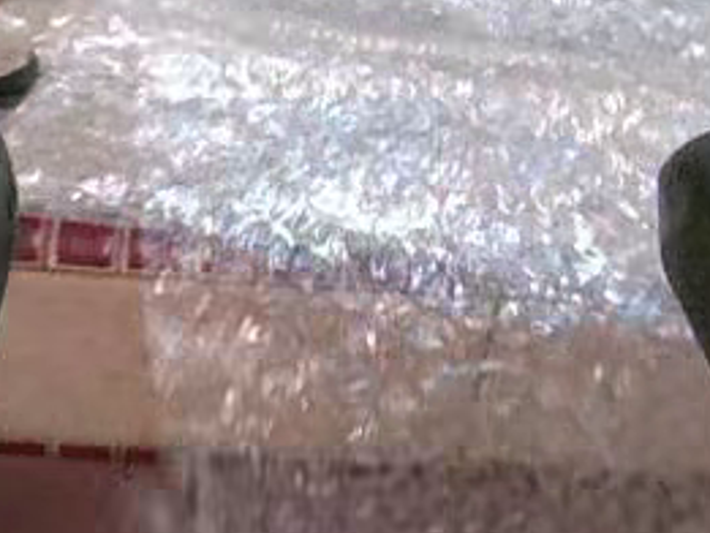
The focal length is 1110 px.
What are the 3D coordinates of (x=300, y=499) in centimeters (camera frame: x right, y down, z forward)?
(-1.7, 6.6, 32.6)

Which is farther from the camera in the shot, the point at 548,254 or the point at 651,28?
the point at 651,28

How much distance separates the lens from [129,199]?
283 mm

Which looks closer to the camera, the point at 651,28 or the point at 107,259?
the point at 107,259

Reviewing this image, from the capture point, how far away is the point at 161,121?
28.9cm

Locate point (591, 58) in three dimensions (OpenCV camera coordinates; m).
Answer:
(0.071, -0.064, 0.336)

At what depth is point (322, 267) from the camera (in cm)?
28.9

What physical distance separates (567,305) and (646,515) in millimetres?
87

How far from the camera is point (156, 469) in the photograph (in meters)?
0.320

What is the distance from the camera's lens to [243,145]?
0.291 metres

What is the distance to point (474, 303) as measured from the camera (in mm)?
291

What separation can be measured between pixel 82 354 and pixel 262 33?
106 mm

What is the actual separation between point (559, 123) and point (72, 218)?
0.137m

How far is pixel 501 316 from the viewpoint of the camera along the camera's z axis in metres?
0.292

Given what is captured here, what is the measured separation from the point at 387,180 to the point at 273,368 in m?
0.059

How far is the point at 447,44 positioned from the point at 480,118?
3.2 cm

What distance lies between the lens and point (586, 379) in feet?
0.994

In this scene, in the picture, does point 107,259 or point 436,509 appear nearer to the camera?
point 107,259

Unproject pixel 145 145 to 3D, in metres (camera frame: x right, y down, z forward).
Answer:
(-0.056, -0.032, 0.286)

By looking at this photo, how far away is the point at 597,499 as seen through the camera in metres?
0.336
